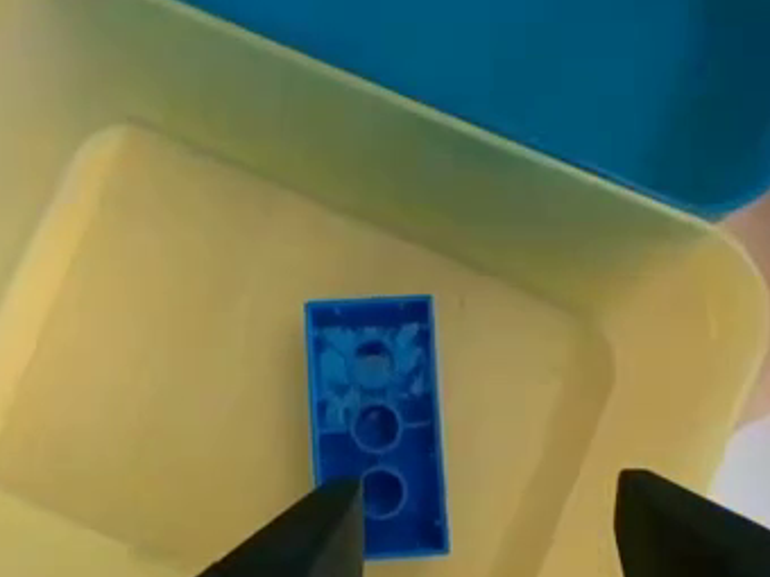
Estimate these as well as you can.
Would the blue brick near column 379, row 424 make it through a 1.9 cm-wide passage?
no

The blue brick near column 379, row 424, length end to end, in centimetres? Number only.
6.4

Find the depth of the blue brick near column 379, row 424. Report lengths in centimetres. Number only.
18.4

